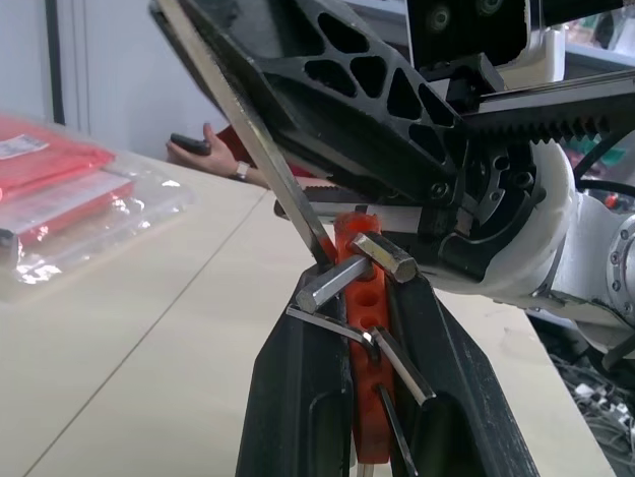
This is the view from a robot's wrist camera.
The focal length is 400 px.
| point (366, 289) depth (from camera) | 7.8 cm |
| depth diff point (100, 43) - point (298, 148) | 80.5 cm |
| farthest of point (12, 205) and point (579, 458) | Point (12, 205) |
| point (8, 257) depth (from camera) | 33.0 cm |
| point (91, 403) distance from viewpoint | 25.6 cm |
